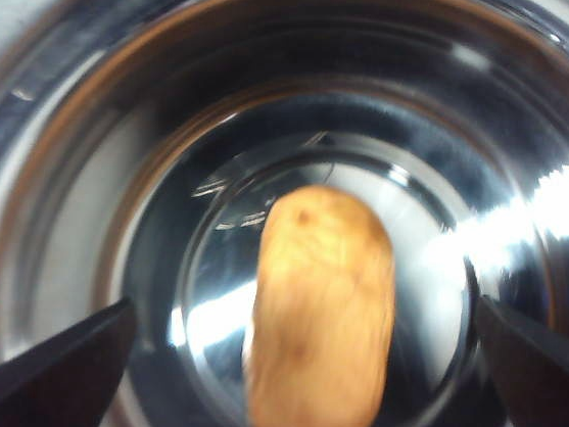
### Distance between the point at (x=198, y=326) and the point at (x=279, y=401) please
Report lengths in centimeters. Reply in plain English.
6.3 centimetres or so.

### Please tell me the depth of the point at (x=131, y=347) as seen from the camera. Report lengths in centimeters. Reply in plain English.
Roughly 11.0 centimetres.

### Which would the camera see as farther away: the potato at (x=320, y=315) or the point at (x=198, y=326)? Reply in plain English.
I'd go with the point at (x=198, y=326).

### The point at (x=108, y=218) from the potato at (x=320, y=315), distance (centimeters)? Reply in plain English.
Looks like 8.7 centimetres.

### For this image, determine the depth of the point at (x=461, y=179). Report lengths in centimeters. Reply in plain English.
18.3 centimetres.

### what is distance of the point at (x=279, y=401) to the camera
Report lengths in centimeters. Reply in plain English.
About 15.0 centimetres.

